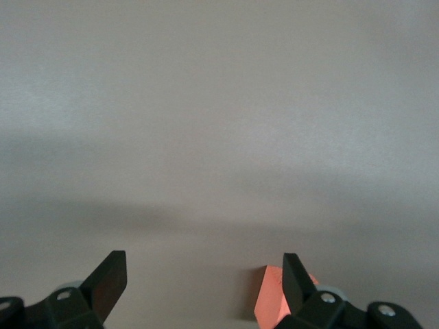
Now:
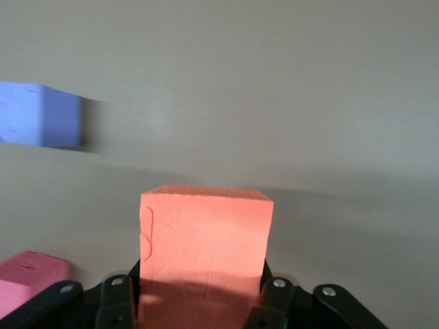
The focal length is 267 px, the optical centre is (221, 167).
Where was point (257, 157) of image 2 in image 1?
out of view
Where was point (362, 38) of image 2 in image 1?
[53, 42]
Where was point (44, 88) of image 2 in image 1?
out of view
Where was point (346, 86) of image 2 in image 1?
[41, 87]
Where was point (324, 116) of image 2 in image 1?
[21, 115]
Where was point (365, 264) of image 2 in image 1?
[74, 258]
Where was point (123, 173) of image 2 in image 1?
out of view
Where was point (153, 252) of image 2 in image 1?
moved
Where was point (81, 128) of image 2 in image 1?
out of view
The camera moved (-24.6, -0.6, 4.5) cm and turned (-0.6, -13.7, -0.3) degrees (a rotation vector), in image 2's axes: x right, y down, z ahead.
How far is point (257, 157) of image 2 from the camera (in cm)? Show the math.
Same point in image 1: out of view, so can't triangulate
Depth by eye ~ 28.7 cm
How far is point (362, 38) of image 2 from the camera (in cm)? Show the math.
Same point in image 1: (53, 42)
Lens distortion: small
Corrected for the turn = (53, 42) rotated by (0.6, 13.7, 0.3) degrees = (132, 52)
Disparity in x = 132 - 362 = -230 px
Pixels from centre = 132 - 221 = -89 px
Depth = (focal length * move right - pixels from centre * move ahead) / disparity = (267 * (-24.6) - (-89) * 4.5) / (-230) = (-6568.2 - (-400.5)) / (-230) = -6167.7 / (-230) = 26.8 cm
